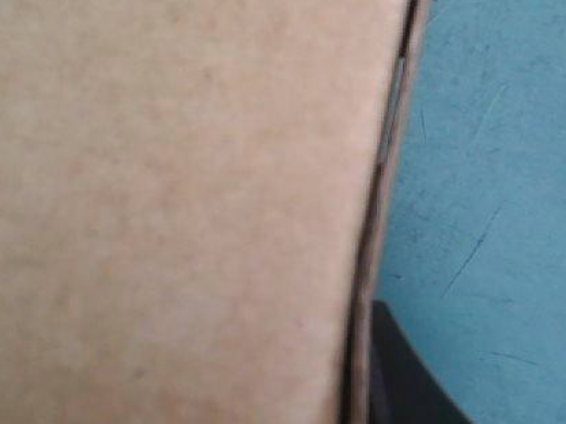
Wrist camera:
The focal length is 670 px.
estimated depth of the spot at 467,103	0.28 metres
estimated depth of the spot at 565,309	0.27 metres
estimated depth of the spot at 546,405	0.26 metres
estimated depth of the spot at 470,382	0.27 metres
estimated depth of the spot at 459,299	0.27 metres
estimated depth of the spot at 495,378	0.27 metres
